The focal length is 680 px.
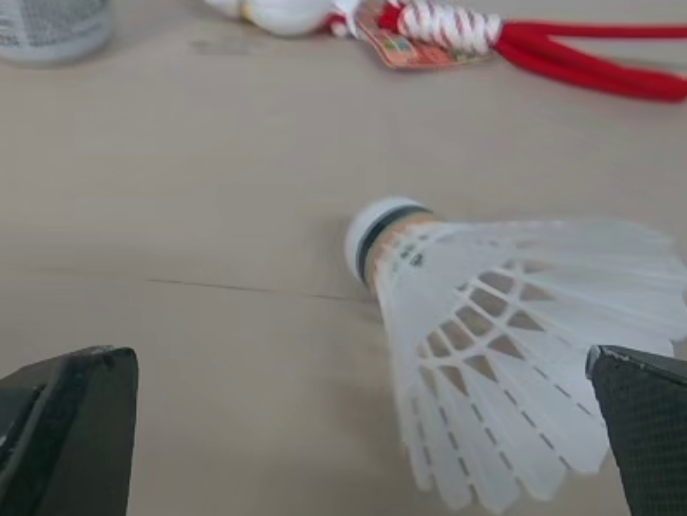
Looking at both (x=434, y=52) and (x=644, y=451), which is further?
(x=434, y=52)

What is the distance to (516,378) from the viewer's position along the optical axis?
0.15 m

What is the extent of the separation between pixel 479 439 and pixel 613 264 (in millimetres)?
57

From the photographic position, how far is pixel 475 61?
292 mm

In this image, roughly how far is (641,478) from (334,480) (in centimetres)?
6.4

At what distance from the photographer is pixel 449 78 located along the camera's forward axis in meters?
0.28

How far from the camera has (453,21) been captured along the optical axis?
287 mm

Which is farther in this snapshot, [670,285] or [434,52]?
[434,52]

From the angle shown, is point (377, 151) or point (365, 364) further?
point (377, 151)

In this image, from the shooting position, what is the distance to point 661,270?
167mm

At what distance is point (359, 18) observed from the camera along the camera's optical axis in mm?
302

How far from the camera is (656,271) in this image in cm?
16.7

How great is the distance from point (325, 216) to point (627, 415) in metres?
0.13

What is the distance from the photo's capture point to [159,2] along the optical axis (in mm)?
336

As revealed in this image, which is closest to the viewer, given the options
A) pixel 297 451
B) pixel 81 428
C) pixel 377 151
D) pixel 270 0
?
pixel 81 428

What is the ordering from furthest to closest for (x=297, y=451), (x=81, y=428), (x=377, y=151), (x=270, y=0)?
1. (x=270, y=0)
2. (x=377, y=151)
3. (x=297, y=451)
4. (x=81, y=428)

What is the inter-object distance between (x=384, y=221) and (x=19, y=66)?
0.20 m

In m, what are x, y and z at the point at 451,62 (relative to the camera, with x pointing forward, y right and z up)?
(0.289, 0.044, 0.081)

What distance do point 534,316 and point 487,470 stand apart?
0.126 ft

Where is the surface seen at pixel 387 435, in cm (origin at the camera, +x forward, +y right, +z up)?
(14.9, 1.0, -3.9)

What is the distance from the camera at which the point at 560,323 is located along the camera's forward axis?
0.16 metres

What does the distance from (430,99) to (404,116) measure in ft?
0.06

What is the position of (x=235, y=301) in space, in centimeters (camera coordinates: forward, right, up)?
(17.8, -2.9, -1.1)
